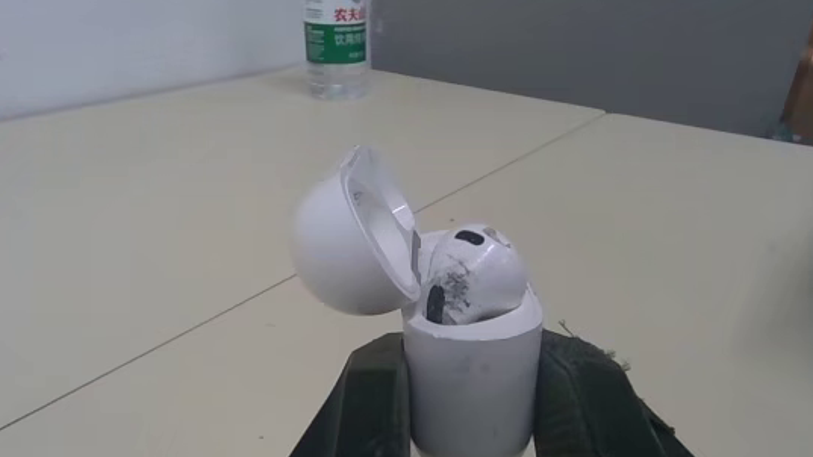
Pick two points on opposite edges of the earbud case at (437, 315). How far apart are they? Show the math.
True size ≈ 4.7 cm
Endpoints: (336, 169), (526, 443)
Apparent size = sqrt((526 - 336)^2 + (443 - 169)^2) = 333 px
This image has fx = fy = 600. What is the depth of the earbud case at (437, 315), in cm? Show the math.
Distance = focal length * true size / apparent size = 600 * 4.7 / 333 = 8.5 cm
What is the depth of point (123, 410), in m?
0.212
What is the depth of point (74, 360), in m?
0.235
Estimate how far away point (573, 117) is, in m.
0.589
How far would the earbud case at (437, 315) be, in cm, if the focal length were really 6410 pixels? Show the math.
Distance = focal length * true size / apparent size = 6410 * 4.7 / 333 = 90.5 cm
